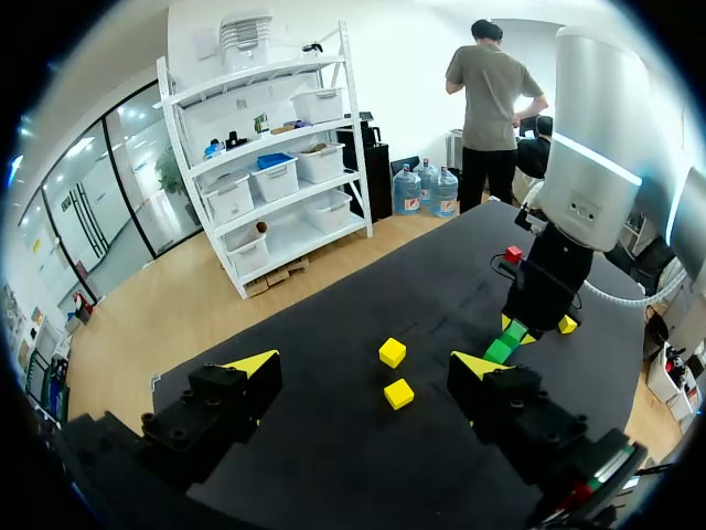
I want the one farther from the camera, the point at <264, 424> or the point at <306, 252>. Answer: The point at <306, 252>
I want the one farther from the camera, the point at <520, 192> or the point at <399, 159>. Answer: The point at <399, 159>
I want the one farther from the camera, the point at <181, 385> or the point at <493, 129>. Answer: The point at <493, 129>
